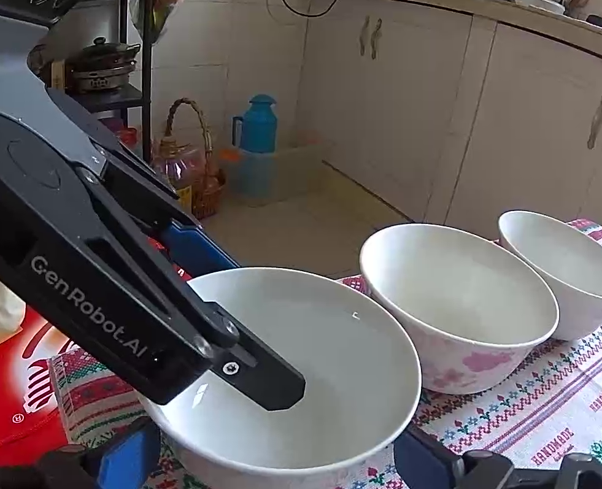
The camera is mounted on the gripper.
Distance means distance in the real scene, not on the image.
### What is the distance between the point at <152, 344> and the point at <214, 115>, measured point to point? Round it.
That's roughly 1.6 m.

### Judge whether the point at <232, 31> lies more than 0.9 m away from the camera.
yes

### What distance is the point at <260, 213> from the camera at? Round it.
Maybe 1.6 m.

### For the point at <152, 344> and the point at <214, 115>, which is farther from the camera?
I think the point at <214, 115>.

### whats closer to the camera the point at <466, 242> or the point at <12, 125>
The point at <12, 125> is nearer the lens.

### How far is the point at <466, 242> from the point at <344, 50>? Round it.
Around 1.4 m, point to point.

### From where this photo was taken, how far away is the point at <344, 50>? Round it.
Close to 1.5 m.

